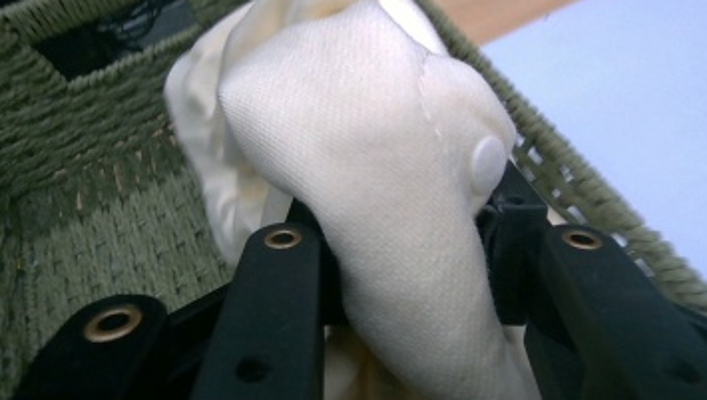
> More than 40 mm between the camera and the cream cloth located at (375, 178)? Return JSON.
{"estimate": true}
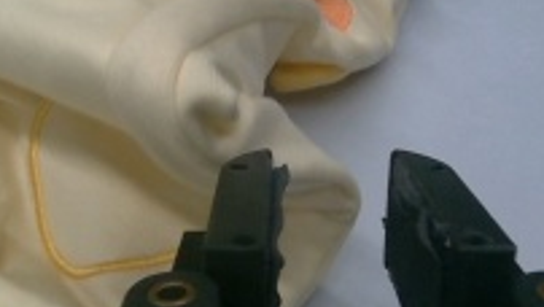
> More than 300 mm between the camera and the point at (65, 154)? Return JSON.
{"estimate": false}
